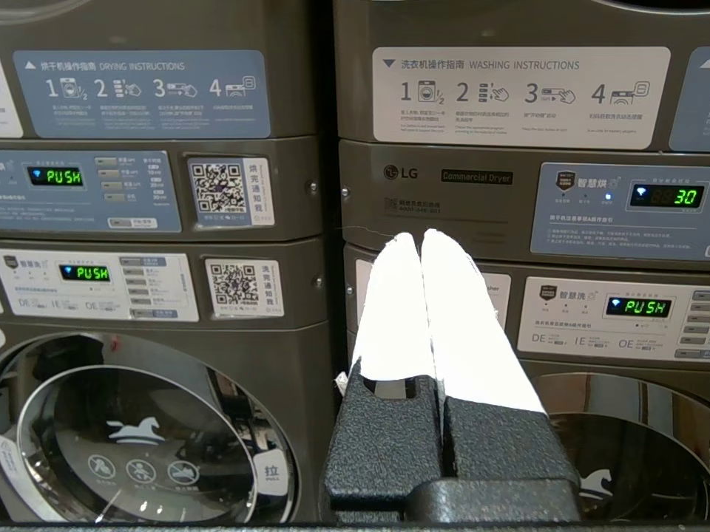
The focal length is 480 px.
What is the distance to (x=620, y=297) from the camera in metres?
0.546

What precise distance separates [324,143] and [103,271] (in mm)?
348

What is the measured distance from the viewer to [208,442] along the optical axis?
811 mm

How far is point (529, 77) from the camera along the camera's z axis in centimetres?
46.6

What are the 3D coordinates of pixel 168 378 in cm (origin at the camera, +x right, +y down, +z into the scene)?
(-28.5, 17.3, 75.7)

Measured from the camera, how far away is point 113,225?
2.091 ft

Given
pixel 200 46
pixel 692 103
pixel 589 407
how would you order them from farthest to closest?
pixel 589 407
pixel 200 46
pixel 692 103

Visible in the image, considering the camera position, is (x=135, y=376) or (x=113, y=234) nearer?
(x=113, y=234)

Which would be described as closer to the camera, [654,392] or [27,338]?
[654,392]

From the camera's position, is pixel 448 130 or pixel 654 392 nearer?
pixel 448 130

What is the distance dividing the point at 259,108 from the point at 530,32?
0.300m

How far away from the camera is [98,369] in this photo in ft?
2.527

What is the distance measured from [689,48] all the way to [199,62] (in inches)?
19.50

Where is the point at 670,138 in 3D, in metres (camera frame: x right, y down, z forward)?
(0.316, -0.128, 0.464)

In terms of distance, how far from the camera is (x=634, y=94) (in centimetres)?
45.3

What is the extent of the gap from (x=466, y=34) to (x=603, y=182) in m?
0.208

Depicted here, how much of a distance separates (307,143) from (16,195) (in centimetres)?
38.0

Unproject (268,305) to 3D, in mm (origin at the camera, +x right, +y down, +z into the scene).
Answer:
(-119, 55, 678)

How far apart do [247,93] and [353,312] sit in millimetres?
303

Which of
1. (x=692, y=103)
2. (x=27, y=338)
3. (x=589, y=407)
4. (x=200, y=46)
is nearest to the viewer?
(x=692, y=103)

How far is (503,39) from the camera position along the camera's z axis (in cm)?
45.7

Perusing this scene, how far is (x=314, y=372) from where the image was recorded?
28.90 inches

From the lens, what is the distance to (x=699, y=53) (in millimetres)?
430
